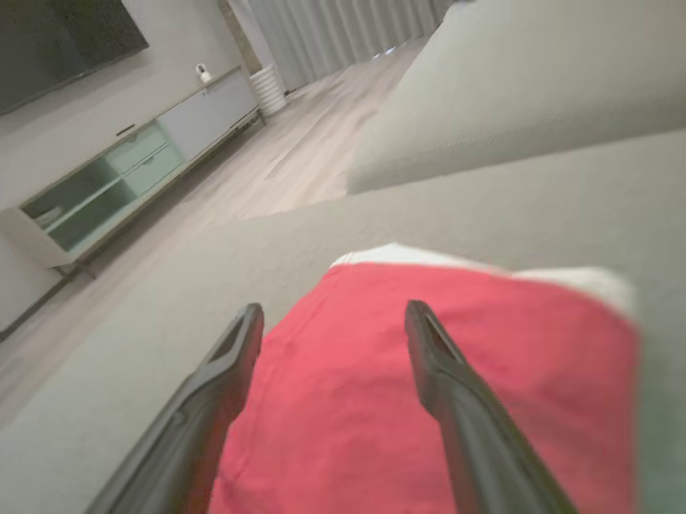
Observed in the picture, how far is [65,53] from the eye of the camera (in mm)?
2051

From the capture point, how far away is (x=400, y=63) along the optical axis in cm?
277.7

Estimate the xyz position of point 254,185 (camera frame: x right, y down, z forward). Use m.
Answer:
(-0.471, -0.377, 1.892)

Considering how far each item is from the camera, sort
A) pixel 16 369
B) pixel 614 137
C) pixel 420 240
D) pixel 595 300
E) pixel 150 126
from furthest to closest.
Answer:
pixel 150 126
pixel 16 369
pixel 614 137
pixel 420 240
pixel 595 300

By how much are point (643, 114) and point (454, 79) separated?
11.39 inches

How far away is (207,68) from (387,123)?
305.3 centimetres

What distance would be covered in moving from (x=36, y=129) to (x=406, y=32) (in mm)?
2972

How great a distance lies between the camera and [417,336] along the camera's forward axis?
9.1 centimetres

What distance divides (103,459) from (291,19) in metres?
4.178

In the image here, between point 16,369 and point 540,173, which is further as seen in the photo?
point 16,369

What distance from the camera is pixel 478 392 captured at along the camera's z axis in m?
0.072

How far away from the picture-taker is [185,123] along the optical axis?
2.395 m

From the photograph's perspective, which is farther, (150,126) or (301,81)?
(301,81)

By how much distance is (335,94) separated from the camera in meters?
2.880

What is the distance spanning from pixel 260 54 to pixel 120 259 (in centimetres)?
269.3

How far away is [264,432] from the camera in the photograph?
145 mm

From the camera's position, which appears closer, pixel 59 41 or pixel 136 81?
pixel 59 41

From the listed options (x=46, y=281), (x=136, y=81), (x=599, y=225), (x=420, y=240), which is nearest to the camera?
(x=599, y=225)

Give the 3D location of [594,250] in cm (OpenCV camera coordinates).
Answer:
(13.8, -0.3, 19.7)

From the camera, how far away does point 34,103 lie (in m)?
1.951

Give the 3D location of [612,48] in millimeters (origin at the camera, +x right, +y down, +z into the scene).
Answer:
(345, -267, 467)

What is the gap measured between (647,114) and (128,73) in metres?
2.978

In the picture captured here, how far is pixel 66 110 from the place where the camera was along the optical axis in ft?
6.876
